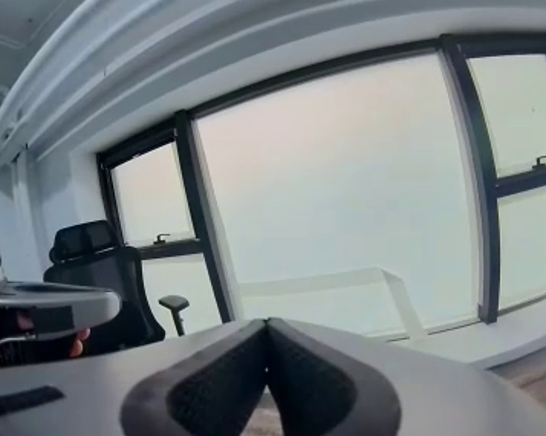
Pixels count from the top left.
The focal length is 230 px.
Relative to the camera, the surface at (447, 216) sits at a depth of 1.15 m.
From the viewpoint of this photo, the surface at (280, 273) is 1.45 m away.
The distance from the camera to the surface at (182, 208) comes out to 1.55 m.
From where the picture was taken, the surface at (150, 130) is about 1.48 m away.
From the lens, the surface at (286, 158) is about 1.34 m away.
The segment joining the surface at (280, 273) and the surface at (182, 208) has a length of 0.81 m.
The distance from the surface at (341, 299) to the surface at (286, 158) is 0.93 m.
